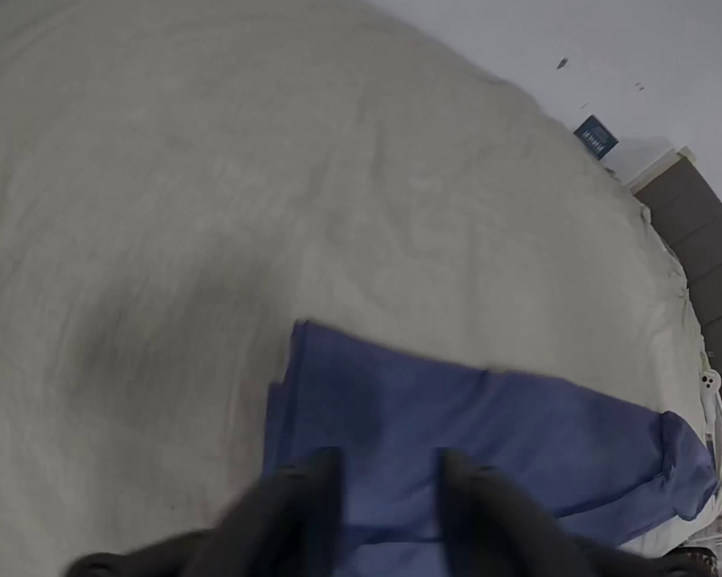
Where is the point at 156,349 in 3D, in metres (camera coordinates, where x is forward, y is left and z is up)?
(0.141, 0.098, -0.028)

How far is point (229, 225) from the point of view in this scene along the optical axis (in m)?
0.190

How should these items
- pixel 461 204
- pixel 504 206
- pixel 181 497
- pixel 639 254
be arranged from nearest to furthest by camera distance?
pixel 181 497 → pixel 461 204 → pixel 504 206 → pixel 639 254

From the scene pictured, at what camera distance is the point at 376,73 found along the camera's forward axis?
384 mm

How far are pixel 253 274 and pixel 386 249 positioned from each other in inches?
3.81

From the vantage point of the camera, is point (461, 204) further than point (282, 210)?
Yes

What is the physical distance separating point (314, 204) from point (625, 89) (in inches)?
48.93

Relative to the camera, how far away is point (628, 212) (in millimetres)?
749

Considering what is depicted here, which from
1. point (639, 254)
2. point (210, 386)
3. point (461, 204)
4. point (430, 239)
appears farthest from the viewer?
point (639, 254)

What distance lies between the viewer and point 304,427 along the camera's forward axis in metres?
0.153

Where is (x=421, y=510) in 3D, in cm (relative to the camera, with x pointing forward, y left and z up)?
(15.6, -3.1, -12.2)

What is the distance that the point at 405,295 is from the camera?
225 mm

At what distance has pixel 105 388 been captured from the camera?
0.396ft

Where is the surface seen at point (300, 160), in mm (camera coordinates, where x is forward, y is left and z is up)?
(240, 47, 96)

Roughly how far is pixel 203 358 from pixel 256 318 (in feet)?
0.115

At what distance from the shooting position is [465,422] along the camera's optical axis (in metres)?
0.194

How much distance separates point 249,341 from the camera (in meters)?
0.164

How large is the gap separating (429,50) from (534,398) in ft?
2.378

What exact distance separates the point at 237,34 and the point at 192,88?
0.466 feet

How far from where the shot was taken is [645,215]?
0.826 m

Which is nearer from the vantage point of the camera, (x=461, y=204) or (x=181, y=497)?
(x=181, y=497)

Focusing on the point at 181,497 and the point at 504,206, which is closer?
the point at 181,497

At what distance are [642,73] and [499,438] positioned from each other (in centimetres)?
128.7
